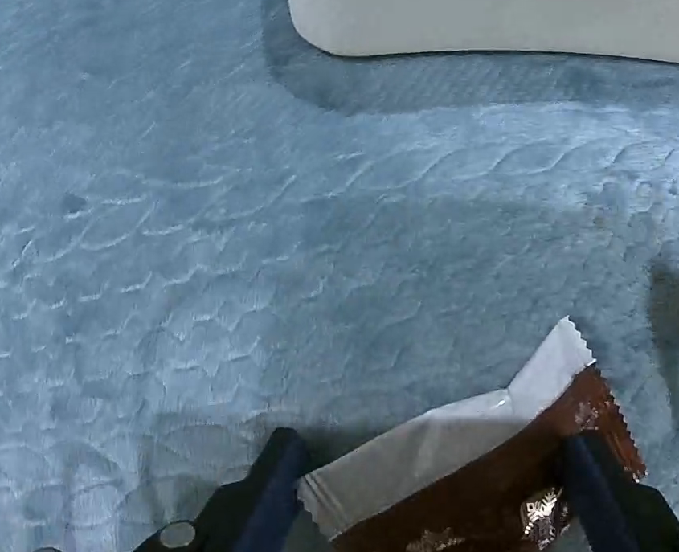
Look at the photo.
### Checking: how far is the brown packet at (474, 532) from the spot at (592, 142)? I need it in inches.
5.3 in or so.

### how far away is the brown packet at (474, 532) from the camera in this shot
I need it in inches.
Close to 4.5 in.

### Give me the range from the camera to the spot at (71, 483). I need it in inches.
5.0 in, roughly.

### What's the z-distance of the spot at (299, 100) from the camera? I need it in inches.
It's 6.3 in away.

### Please report the distance between the lens and the spot at (650, 514). I need it in inches.
It's 2.8 in away.

### Estimate how far from the lens the spot at (636, 293) is. I need it in inches.
Maybe 5.5 in.

### Depth estimate for the spot at (219, 149), please. I need it in inches.
Around 6.1 in.

